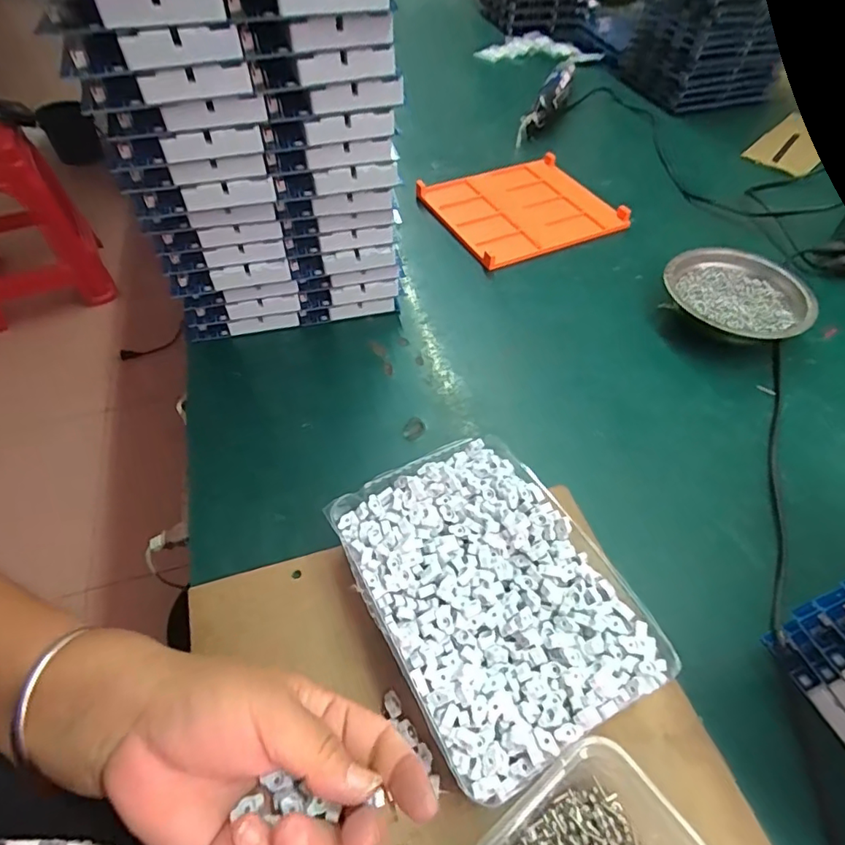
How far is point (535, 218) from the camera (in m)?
0.624
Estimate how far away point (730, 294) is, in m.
0.484
